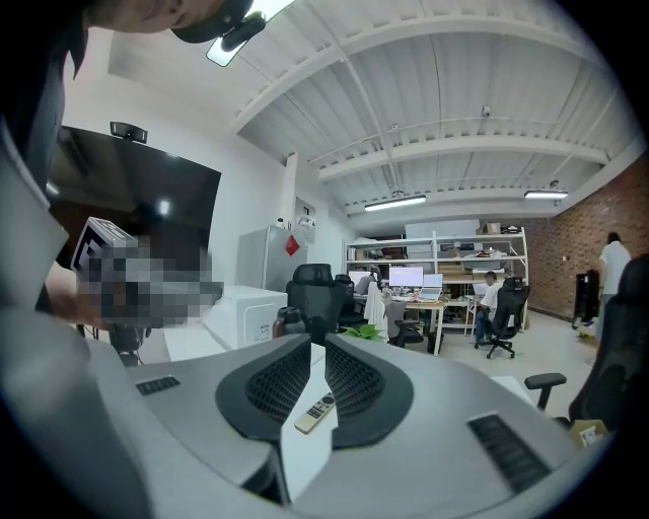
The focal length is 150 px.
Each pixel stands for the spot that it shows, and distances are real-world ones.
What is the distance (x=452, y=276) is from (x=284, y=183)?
11.080 ft

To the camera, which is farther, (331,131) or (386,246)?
(386,246)

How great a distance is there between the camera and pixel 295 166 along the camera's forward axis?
2.028 meters

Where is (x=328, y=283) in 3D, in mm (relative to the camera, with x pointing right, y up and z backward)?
(61, -211, -1182)

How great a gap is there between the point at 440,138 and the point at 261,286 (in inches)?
111.14

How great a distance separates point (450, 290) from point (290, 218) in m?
3.562

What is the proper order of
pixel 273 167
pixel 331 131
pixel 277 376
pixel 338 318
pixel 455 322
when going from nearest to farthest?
pixel 277 376 → pixel 338 318 → pixel 331 131 → pixel 273 167 → pixel 455 322

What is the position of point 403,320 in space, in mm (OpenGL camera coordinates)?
(848, -660, -1382)

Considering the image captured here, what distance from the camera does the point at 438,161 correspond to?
6.097 feet

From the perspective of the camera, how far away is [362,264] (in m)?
3.537

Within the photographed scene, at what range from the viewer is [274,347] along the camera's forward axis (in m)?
0.085

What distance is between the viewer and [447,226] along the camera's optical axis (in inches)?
132.84

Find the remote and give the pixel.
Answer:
(316, 412)

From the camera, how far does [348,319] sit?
2256 mm

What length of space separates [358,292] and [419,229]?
3377 mm

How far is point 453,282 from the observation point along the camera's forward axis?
227.3 centimetres

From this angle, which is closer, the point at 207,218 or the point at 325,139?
the point at 207,218

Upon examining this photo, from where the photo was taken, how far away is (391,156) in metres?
1.784
